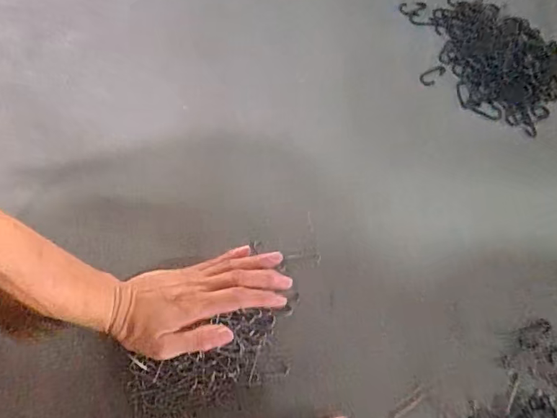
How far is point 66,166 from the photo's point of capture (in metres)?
0.47

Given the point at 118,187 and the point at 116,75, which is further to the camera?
the point at 116,75

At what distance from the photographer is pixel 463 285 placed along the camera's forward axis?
45.0 centimetres

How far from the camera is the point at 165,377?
38.6 cm

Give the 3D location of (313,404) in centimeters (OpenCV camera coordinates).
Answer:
(3.0, 16.9, 38.9)

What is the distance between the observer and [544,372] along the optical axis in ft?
1.35

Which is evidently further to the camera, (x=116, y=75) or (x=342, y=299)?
(x=116, y=75)

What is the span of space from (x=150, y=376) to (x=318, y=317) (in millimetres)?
157

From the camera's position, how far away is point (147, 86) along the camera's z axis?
0.52 m

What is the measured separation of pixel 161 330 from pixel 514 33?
540 mm

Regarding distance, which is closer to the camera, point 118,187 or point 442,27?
point 118,187

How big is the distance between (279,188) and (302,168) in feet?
0.12

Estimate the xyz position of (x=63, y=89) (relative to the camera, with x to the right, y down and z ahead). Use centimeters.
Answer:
(-24.2, -13.5, 50.9)

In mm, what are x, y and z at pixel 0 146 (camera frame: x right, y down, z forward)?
(-292, -66, 474)

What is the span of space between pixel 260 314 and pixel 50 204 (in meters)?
0.23

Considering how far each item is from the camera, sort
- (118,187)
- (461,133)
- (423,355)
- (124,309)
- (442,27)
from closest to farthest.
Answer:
(124,309) < (423,355) < (118,187) < (461,133) < (442,27)

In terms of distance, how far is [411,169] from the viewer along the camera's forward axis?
50.1 cm

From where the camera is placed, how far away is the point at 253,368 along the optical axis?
0.40 m

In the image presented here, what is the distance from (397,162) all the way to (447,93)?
0.11 meters

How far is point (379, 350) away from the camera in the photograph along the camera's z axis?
0.41m

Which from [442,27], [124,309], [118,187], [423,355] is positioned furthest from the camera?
[442,27]

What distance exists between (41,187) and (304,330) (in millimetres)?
297

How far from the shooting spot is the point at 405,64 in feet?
1.81
